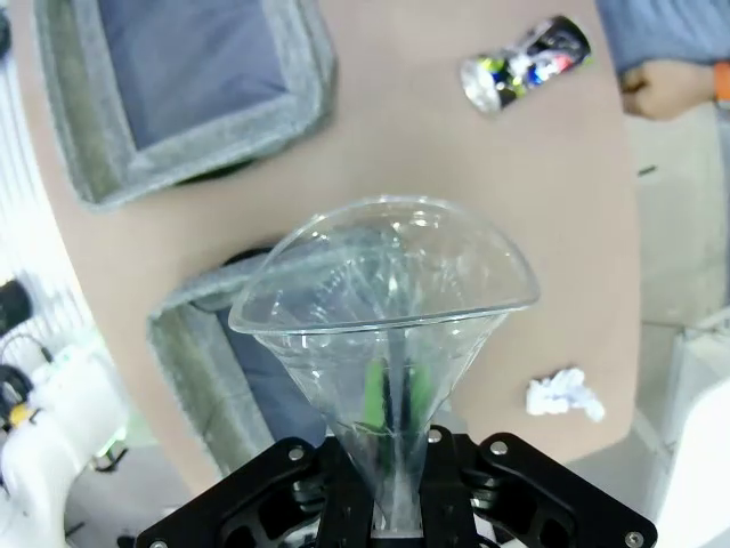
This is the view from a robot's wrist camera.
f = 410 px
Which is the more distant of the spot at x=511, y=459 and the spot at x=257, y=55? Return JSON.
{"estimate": "spot at x=257, y=55"}
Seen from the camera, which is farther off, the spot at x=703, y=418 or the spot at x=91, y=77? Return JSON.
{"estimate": "spot at x=703, y=418"}
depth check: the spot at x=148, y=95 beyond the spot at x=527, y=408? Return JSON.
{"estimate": false}
